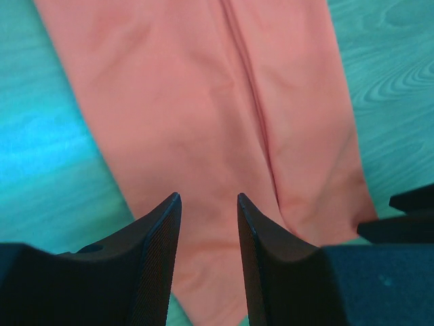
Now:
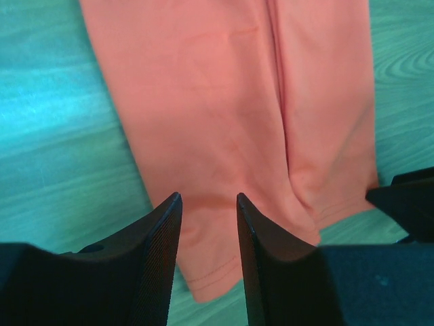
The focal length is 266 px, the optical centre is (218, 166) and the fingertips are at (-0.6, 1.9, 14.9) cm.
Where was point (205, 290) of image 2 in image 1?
out of view
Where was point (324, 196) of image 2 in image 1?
[317, 225]
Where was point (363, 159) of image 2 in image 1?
[353, 184]
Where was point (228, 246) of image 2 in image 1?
[228, 288]
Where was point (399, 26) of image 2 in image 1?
[371, 55]
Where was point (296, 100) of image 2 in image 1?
[278, 140]
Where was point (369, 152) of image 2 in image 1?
[358, 176]
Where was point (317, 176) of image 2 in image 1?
[306, 207]
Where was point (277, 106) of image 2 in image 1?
[260, 150]
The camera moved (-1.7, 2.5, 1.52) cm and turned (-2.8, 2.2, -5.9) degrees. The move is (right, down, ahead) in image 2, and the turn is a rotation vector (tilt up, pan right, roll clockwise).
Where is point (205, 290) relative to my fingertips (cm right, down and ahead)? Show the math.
Match in image 1: out of view, so can't triangulate
Depth by eye ≈ 19.4 cm
Right of the camera = (x - centre x) × depth / focal length = (205 - 218) × 19.4 / 266 = -0.9 cm
Down from the camera = (y - centre y) × depth / focal length = (290 - 166) × 19.4 / 266 = 9.0 cm
Offset = (right, down, depth) - fingertips = (-0.9, 9.0, 19.4) - (-0.6, 1.9, 14.9) = (-0.3, 7.1, 4.5) cm
Is that point where the fingertips would close? no
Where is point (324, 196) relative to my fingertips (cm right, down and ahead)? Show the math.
Match in image 1: (317, 225)
Lens distortion: small
With the camera's turn undone = (317, 225) rotated by (2.8, -2.2, 5.9) degrees = (299, 220)
Disparity in x = 299 - 324 = -25 px
Pixels from centre = 299 - 218 = 81 px
Depth = (focal length × move right - pixels from centre × move ahead) / disparity = (266 × (-1.7) - 81 × 1.52) / (-25) = (-452.2 - 123.12) / (-25) = -575.32 / (-25) = 23.0 cm
Right of the camera = (x - centre x) × depth / focal length = (324 - 218) × 23.0 / 266 = 9.2 cm
Down from the camera = (y - centre y) × depth / focal length = (196 - 166) × 23.0 / 266 = 2.6 cm
Offset = (right, down, depth) - fingertips = (9.2, 2.6, 23.0) - (-0.6, 1.9, 14.9) = (9.8, 0.7, 8.1) cm
Is that point where the fingertips would close? no
